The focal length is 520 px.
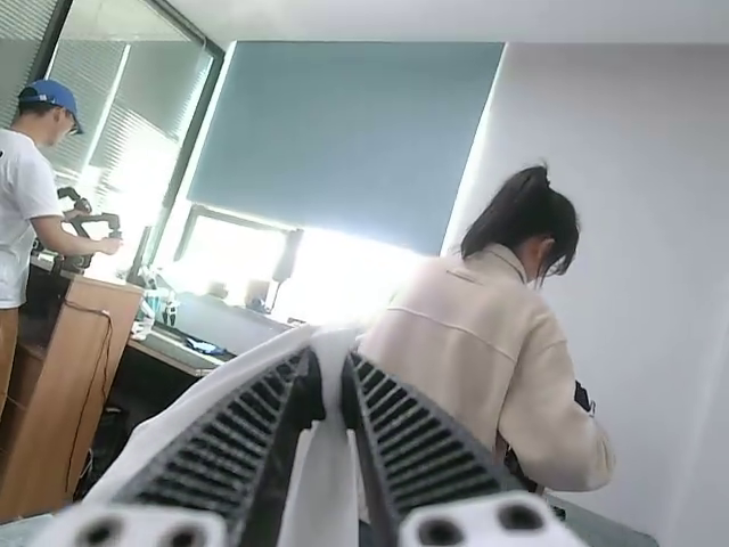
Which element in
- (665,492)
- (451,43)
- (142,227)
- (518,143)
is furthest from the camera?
(142,227)

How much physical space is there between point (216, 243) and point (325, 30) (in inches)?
45.45

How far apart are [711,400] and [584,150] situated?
2.988 feet

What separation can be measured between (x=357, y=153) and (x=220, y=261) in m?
0.875

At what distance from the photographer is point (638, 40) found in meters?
1.830

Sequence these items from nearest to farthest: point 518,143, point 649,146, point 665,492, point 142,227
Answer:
point 665,492 → point 649,146 → point 518,143 → point 142,227

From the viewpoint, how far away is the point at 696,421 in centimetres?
154.3

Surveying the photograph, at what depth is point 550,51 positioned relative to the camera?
6.596 feet

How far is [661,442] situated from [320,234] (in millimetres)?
1532

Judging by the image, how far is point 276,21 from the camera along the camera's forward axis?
8.234ft

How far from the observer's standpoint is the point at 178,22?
8.760 feet

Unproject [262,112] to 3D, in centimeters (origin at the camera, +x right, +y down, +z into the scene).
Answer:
(-49.4, -80.2, 267.2)

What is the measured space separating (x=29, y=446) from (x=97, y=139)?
1.405 m

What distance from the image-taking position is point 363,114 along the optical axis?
2.388 m

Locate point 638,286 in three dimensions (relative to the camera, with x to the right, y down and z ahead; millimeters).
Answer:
(912, 61, 1692)

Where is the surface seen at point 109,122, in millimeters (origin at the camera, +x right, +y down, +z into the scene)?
(-1191, -698, 2494)

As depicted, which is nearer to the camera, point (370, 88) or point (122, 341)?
point (122, 341)

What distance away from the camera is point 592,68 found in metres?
1.918

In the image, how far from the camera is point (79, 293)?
5.887ft

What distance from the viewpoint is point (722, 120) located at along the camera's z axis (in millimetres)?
1681

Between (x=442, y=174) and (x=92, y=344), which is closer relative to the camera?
(x=92, y=344)

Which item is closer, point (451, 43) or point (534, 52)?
point (534, 52)

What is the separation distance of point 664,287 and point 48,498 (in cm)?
224.6
